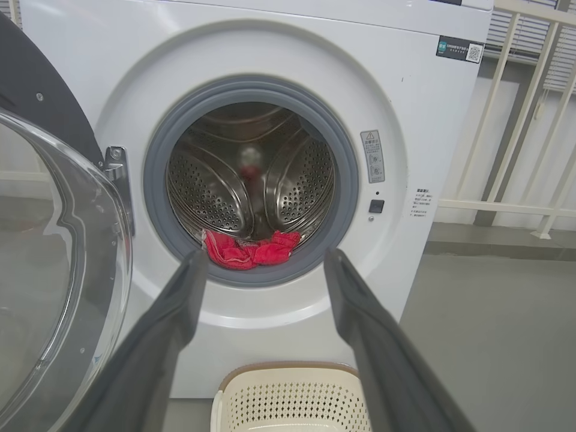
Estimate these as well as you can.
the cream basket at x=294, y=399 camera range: 22.7 in
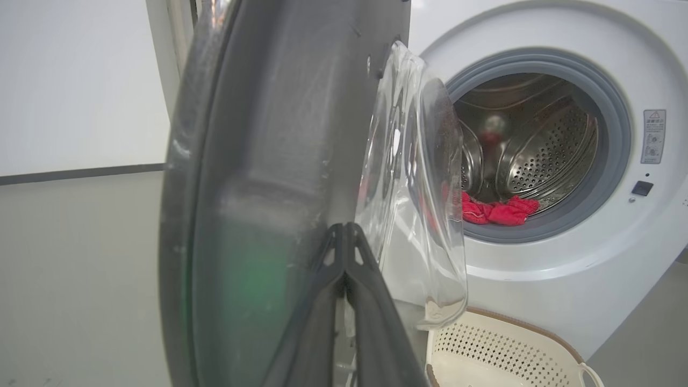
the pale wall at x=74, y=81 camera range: 47.1 in
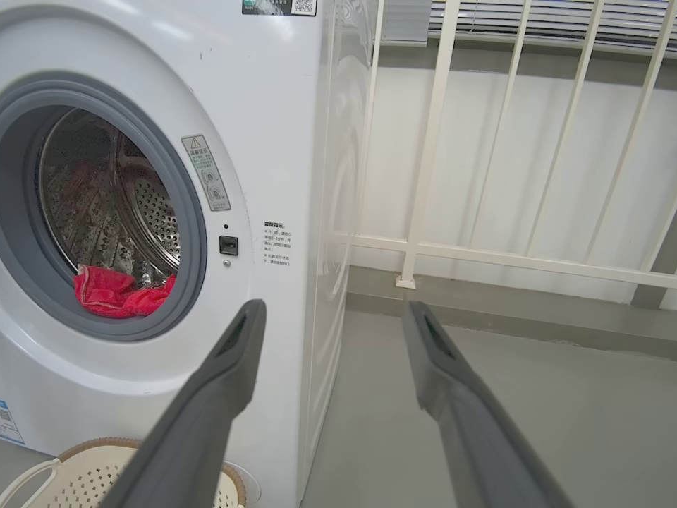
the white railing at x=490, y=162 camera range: 46.4 in
